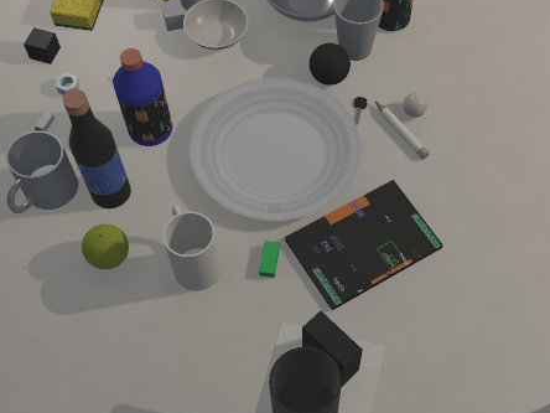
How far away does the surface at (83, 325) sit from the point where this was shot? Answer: 1.2 meters.
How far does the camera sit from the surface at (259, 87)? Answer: That's 1.4 meters.
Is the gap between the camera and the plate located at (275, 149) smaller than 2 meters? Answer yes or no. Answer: yes
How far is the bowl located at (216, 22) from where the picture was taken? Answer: It's 1.5 meters away.
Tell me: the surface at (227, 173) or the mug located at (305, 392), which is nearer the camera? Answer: The mug located at (305, 392), by the look of it.
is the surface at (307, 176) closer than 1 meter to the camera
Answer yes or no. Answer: no
